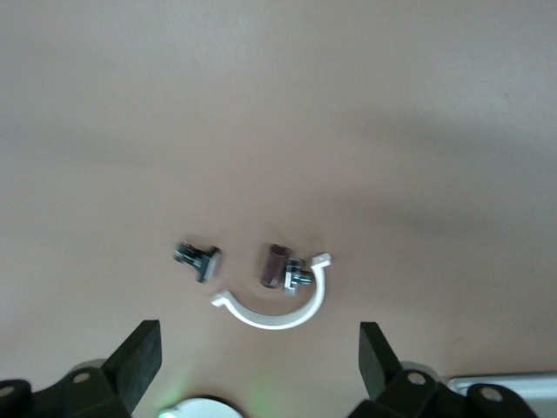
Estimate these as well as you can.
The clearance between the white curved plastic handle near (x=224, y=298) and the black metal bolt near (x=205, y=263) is 35 mm.
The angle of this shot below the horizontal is 68 deg.
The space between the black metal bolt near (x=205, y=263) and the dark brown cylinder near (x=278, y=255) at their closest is 69 mm.
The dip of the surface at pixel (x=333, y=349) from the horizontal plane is 0 deg.
